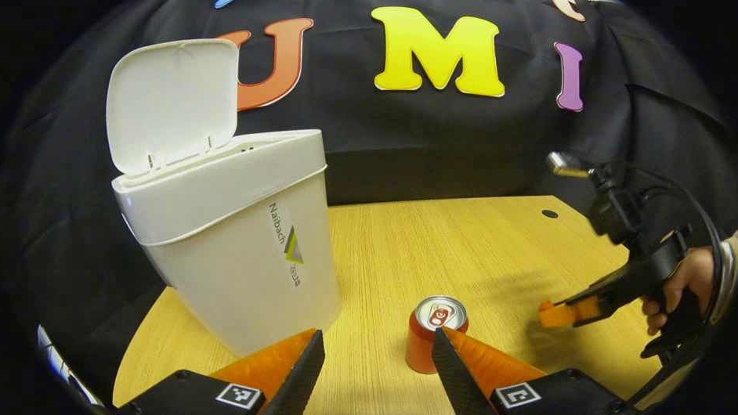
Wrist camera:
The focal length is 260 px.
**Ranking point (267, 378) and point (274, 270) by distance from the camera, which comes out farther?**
point (274, 270)

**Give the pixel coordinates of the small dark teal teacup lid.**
not in view

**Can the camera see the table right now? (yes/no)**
yes

